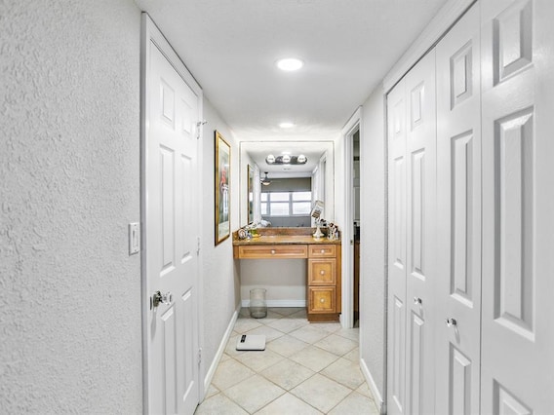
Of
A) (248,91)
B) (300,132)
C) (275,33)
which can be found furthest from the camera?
(300,132)

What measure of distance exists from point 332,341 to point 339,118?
219cm

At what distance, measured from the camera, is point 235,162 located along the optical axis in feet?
12.1

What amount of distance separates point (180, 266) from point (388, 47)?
5.27ft

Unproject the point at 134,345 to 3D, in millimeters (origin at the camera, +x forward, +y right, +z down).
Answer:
(1258, -565, 547)

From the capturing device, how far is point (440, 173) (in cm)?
128

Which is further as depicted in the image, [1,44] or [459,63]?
[459,63]

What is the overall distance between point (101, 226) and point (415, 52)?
5.11ft

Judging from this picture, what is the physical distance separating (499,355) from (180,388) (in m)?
1.59

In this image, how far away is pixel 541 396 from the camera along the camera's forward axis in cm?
76

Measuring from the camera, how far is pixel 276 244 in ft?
11.9

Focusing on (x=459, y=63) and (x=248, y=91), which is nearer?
(x=459, y=63)

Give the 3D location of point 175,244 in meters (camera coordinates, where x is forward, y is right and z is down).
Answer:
(1.68, -0.54, 0.19)

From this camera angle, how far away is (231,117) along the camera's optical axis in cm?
294

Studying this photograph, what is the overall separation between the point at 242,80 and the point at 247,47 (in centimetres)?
44

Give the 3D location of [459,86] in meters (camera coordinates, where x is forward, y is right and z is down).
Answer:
(1.15, 0.69, -0.46)

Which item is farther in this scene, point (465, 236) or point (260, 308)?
point (260, 308)

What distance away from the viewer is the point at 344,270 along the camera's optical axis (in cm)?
341

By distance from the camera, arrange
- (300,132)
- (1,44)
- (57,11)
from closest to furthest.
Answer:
(1,44), (57,11), (300,132)

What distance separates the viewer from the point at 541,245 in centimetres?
76

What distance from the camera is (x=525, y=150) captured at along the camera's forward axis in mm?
828

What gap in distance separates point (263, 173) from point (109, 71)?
3358mm

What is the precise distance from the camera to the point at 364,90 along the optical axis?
2191mm
